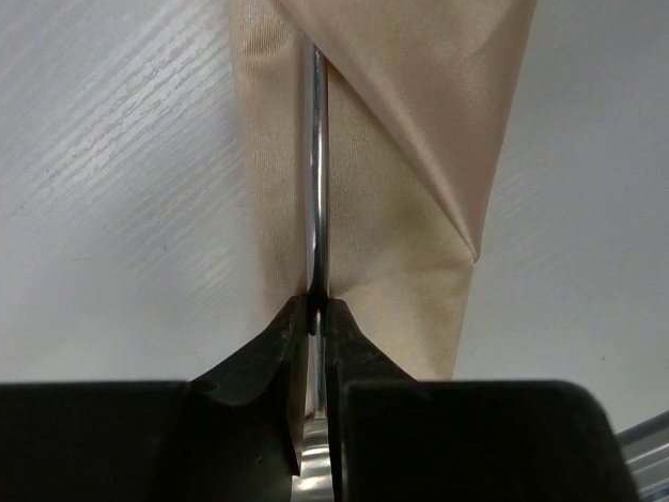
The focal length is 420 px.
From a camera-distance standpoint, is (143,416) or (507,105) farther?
(507,105)

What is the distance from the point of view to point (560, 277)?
0.188m

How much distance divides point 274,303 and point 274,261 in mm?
23

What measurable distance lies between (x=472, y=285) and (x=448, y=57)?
9.9 centimetres

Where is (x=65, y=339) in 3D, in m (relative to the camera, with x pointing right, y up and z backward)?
(-0.116, -0.038, -0.177)

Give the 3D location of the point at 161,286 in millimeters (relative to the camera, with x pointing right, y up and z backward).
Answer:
(-70, -15, -169)

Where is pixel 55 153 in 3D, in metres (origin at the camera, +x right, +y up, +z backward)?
(-0.092, 0.032, -0.137)

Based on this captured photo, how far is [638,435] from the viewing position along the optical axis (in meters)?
0.266

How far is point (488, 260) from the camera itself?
17.9cm

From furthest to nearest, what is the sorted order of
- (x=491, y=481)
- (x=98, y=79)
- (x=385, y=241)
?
(x=385, y=241), (x=98, y=79), (x=491, y=481)

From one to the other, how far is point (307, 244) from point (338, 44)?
0.218ft

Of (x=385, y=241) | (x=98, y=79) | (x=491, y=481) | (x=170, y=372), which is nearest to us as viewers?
(x=491, y=481)

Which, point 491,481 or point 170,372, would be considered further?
point 170,372

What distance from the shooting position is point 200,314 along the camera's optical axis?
17.8 cm

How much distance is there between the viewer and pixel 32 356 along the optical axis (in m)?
0.180

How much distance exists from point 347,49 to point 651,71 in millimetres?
107

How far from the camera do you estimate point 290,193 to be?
14.5 centimetres

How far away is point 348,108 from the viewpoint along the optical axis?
133mm

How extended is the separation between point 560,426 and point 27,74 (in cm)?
15.8

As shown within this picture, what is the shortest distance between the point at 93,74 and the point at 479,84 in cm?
11.9

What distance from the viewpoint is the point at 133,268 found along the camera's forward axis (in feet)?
0.534

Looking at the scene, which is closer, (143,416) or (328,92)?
(143,416)

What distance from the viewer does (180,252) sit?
0.529 feet
